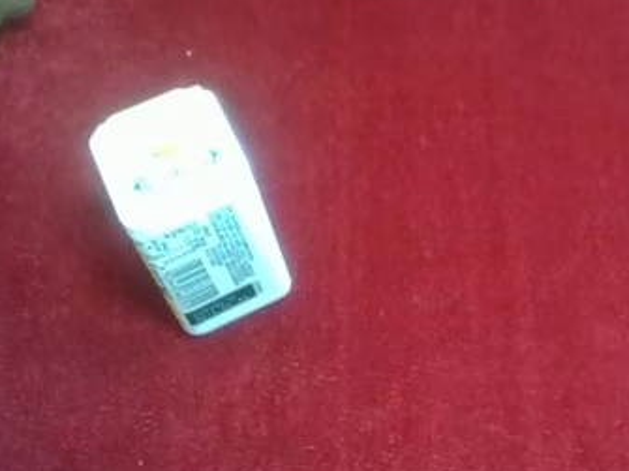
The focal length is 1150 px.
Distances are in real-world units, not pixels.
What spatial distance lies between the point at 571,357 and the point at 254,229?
0.116 meters

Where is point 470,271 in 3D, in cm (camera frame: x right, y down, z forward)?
(5.6, 1.3, 40.8)

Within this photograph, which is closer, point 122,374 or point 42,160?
point 122,374

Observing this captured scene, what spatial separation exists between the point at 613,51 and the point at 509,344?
0.449ft

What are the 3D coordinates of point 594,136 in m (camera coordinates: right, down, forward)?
(0.107, -0.038, 0.432)

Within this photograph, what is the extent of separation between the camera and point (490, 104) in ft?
1.465

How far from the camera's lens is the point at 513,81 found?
45.1cm

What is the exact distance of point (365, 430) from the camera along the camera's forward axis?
383 mm

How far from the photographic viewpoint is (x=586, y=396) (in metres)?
0.377

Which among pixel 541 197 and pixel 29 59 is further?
pixel 29 59

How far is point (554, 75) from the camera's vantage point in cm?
45.0

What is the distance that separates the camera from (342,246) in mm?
422

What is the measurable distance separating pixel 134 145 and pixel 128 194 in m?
0.018

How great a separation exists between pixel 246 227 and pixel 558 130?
140mm

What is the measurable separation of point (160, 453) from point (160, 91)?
0.510 feet

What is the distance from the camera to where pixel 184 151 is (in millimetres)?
355

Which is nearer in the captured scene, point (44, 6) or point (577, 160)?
point (577, 160)

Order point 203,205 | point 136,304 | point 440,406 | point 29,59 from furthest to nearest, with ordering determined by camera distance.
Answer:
1. point 29,59
2. point 136,304
3. point 440,406
4. point 203,205

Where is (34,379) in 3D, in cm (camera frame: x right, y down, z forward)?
(-9.6, 5.0, 41.2)

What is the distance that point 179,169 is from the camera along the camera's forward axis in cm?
35.2

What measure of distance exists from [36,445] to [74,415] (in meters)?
0.015

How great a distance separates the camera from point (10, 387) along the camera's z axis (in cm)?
41.2

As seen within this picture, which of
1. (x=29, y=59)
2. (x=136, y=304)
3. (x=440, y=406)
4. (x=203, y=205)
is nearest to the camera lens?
(x=203, y=205)
